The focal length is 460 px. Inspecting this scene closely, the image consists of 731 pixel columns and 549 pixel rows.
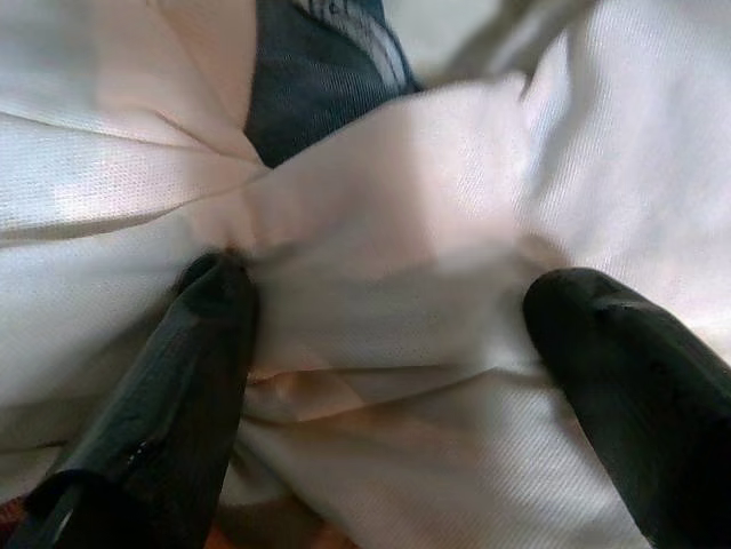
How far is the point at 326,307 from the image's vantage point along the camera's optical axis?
95 mm

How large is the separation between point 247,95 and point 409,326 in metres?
0.08

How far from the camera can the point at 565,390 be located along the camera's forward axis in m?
0.09

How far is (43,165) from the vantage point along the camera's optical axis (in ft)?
0.26

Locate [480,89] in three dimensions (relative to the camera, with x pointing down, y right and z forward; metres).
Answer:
(-0.040, 0.025, 0.102)

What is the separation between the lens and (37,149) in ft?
0.26

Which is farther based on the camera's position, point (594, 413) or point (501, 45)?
point (501, 45)

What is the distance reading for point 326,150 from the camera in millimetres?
99

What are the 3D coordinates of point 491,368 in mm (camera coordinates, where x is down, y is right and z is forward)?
(20, 25, 92)

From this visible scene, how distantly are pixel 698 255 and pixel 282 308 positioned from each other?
3.41 inches

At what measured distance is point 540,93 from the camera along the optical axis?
0.334 feet

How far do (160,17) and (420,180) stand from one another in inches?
2.72

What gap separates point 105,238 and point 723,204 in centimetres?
12.1

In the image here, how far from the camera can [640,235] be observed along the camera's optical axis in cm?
9.6

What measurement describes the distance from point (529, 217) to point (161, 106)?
0.08 metres

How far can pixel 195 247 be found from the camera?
9.4 centimetres

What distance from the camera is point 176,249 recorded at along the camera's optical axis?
0.09m

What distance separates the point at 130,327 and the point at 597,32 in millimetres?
117

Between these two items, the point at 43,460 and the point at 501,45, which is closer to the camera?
the point at 43,460

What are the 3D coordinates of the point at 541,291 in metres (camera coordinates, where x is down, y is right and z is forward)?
(0.004, 0.035, 0.092)
